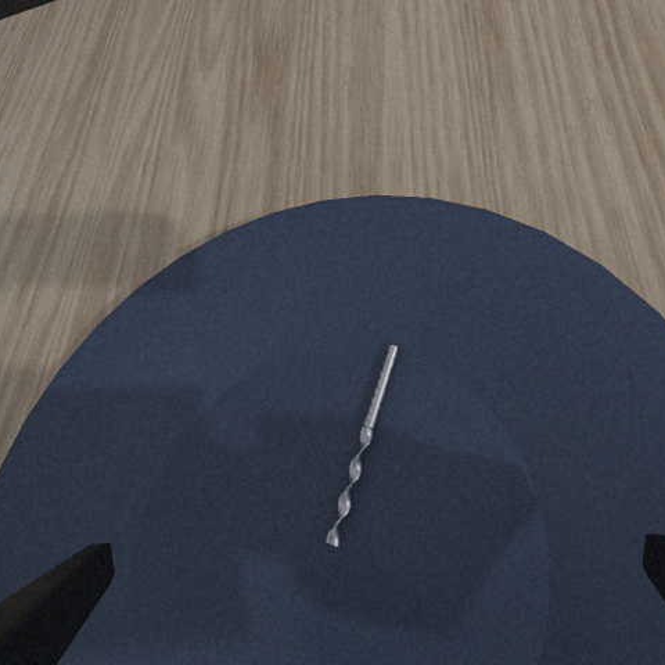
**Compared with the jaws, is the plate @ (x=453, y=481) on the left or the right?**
right

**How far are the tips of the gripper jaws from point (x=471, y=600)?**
about 3.7 centimeters

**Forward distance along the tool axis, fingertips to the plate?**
about 3.4 centimeters

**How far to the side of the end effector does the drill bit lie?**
left 0.4 centimeters

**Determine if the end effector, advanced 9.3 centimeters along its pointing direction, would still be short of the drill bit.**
nope

